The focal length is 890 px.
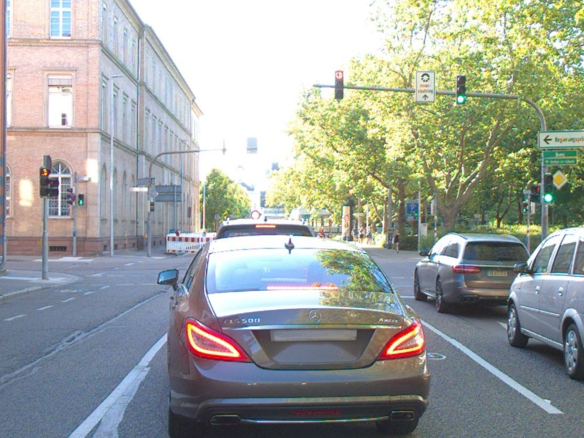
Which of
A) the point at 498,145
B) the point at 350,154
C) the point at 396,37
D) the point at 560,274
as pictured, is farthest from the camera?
the point at 350,154

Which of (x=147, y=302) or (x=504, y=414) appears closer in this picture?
(x=504, y=414)

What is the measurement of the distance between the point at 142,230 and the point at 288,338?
51.8 m

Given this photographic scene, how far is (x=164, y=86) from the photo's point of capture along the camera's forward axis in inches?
2627

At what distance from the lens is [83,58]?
4428 cm

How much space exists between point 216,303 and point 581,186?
56.6 metres

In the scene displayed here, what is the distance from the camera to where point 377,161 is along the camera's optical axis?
66.0m

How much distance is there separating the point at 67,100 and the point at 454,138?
2163 centimetres

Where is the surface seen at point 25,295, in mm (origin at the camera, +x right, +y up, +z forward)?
(-6206, -1711, 20817)

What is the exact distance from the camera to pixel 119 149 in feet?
164

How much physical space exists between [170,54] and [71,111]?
849 inches

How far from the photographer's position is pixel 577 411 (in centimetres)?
759

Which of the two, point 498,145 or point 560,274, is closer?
point 560,274

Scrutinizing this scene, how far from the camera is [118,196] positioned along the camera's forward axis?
164ft

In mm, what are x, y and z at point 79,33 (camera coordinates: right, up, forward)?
(-10503, 8764, 44262)

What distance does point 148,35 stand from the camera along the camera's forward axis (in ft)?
189

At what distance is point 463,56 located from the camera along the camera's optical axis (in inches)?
1762

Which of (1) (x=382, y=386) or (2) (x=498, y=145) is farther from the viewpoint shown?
(2) (x=498, y=145)

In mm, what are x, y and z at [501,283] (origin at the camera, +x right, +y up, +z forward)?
(3789, -1117, 16101)

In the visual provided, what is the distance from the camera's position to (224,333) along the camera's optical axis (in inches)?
222

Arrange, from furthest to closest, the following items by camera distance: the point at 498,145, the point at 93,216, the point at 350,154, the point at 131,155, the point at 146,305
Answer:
the point at 350,154, the point at 498,145, the point at 131,155, the point at 93,216, the point at 146,305

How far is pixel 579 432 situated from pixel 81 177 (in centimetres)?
3932

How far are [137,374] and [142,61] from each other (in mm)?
49198
